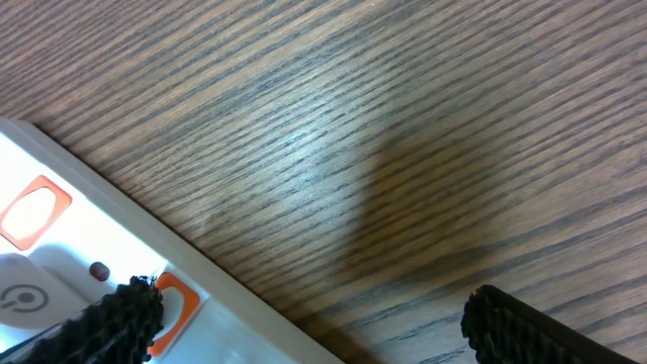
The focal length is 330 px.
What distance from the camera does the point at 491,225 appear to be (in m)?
0.105

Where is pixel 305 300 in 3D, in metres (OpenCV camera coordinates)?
(-0.005, 0.042, 0.115)

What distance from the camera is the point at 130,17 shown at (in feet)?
0.382

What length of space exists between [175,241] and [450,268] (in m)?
0.094

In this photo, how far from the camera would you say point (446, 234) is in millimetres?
107

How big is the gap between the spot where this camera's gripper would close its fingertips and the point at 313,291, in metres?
0.020

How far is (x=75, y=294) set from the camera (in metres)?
0.094

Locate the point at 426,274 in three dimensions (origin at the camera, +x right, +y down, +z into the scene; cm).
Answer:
(3.5, 3.1, 10.9)

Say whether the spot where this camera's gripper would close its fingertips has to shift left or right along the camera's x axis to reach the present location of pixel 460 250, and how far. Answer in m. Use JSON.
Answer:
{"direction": "right", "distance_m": 0.046}

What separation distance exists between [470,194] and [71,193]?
0.417 feet

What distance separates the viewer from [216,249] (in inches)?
4.63

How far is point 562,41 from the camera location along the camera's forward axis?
9.9 cm

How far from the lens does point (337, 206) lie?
0.111 metres

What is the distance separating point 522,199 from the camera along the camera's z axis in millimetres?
104

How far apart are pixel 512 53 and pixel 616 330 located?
0.093 m

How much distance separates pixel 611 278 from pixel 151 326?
138 millimetres

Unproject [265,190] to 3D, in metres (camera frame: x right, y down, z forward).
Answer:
(-0.019, 0.003, 0.114)

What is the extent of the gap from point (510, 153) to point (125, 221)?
0.408 feet

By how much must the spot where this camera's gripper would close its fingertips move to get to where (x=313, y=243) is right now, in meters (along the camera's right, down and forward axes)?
(-0.002, -0.013, 0.018)

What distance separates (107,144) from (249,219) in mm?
61

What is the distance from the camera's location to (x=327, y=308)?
11.4 centimetres

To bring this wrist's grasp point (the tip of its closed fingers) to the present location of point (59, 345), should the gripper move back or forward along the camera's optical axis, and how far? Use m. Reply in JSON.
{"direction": "back", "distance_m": 0.034}
